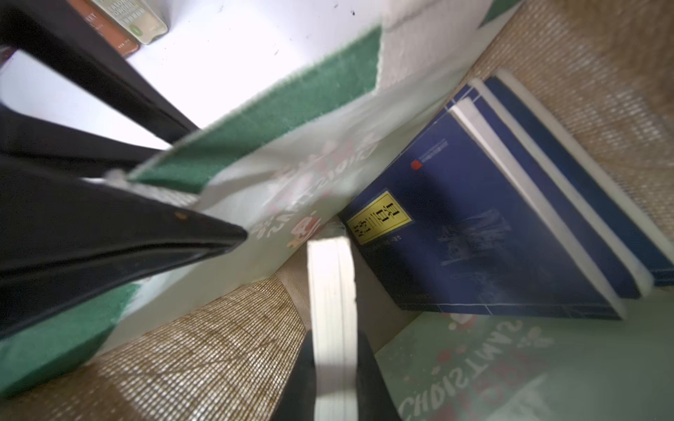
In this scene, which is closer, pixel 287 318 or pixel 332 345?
pixel 332 345

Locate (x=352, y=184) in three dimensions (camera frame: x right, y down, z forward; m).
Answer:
(0.013, -0.016, 0.172)

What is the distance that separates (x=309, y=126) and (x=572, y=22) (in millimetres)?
107

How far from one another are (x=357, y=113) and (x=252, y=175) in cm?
4.5

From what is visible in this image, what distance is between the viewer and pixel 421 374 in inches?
7.91

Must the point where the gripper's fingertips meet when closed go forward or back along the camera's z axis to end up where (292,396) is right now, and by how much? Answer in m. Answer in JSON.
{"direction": "back", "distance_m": 0.032}

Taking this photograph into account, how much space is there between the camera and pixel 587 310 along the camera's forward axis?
131 mm

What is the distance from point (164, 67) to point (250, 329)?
1.137ft

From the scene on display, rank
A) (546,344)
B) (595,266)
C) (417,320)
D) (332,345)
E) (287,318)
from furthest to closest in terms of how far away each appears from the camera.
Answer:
(417,320) > (287,318) > (546,344) > (595,266) > (332,345)

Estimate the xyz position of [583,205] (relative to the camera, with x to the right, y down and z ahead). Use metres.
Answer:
(0.129, -0.001, 0.122)

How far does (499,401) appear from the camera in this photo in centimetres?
14.1

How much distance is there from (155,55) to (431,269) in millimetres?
428

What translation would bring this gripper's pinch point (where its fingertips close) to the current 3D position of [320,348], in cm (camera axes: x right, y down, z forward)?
(-0.5, -0.9, -2.0)

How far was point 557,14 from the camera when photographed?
9.0 cm

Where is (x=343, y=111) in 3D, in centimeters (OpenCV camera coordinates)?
(0.3, -3.3, 8.5)

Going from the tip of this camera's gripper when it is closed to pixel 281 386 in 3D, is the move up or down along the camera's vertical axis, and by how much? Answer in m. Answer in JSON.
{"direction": "down", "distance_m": 0.055}

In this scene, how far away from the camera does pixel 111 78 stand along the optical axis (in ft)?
0.210

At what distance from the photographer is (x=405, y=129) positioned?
0.135 m

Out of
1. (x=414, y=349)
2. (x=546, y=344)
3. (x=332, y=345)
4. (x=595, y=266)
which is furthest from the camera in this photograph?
(x=414, y=349)

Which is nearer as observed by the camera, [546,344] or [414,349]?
[546,344]

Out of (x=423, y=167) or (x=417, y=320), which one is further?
(x=417, y=320)

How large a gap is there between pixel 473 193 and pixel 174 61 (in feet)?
1.295

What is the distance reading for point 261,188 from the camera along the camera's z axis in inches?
3.94

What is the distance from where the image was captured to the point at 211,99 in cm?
31.4

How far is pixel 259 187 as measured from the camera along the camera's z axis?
98 millimetres

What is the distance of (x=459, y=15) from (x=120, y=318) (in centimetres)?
16.3

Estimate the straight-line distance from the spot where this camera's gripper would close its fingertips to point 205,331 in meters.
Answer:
0.097
